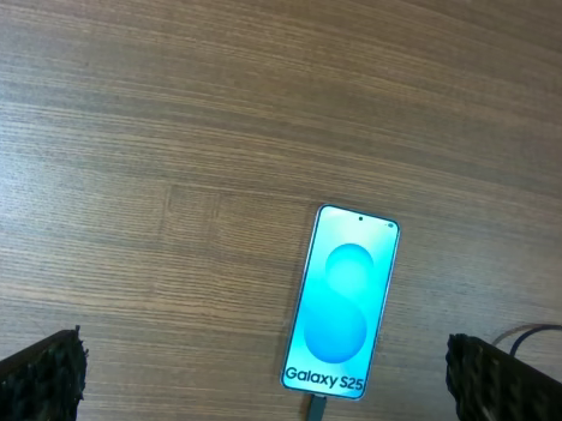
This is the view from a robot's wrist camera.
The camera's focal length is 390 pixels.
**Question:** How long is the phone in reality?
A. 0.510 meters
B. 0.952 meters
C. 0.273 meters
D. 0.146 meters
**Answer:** D.

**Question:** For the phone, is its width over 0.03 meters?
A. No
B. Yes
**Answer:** B.

